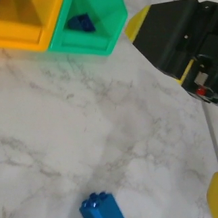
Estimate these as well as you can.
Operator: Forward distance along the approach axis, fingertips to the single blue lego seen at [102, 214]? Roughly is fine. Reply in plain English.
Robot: 13 centimetres.
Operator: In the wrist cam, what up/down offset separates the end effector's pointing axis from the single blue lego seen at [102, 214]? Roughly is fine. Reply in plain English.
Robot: 18 centimetres down in the tool frame.
